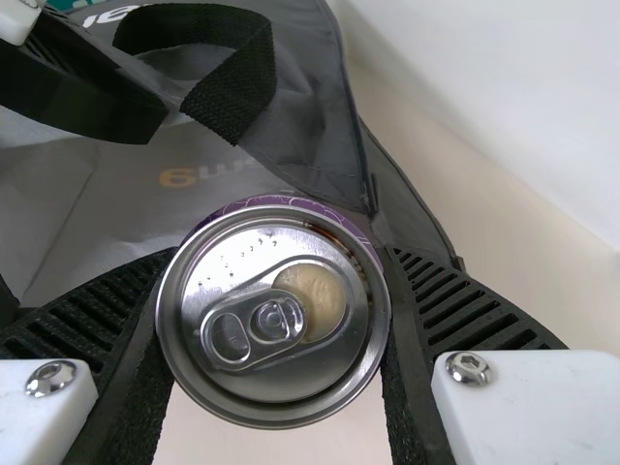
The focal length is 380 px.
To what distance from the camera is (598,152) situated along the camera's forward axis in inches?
13.08

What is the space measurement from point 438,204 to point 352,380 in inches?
14.06

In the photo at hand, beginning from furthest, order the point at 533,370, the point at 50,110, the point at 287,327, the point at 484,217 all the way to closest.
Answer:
the point at 484,217
the point at 50,110
the point at 287,327
the point at 533,370

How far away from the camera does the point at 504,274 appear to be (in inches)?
14.83

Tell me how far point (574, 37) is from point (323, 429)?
0.375m

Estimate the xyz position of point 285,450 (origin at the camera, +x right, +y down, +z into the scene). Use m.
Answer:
(-0.022, 0.185, 0.320)

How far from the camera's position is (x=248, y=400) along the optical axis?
90 millimetres

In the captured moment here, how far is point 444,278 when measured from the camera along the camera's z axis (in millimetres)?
96

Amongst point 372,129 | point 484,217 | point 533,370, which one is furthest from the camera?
point 372,129

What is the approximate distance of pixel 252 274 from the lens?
3.59 inches

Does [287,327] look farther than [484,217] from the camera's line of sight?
No

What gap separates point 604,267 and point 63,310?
0.452 meters

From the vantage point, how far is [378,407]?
0.330 meters

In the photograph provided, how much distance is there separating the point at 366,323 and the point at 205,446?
0.303 metres

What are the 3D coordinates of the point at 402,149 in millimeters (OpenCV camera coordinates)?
(109, -98, 454)

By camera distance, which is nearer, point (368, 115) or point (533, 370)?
point (533, 370)

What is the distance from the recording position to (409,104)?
486 mm

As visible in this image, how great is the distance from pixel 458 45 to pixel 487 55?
1.35 inches

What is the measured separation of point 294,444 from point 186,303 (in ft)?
0.926

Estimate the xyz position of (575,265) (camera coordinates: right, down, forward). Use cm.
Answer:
(26.5, 3.4, 37.6)

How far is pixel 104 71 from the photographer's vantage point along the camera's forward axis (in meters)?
0.171

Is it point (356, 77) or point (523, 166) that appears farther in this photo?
point (356, 77)

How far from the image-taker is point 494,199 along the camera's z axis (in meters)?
0.416
